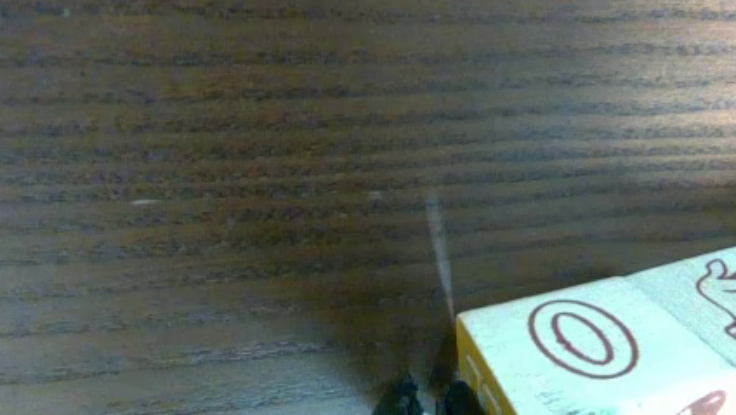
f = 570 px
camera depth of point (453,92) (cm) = 8.0
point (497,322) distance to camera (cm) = 8.9
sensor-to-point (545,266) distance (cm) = 9.2
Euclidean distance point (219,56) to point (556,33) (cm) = 4.7
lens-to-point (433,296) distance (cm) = 9.0
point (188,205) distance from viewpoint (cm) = 7.9
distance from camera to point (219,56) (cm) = 7.3
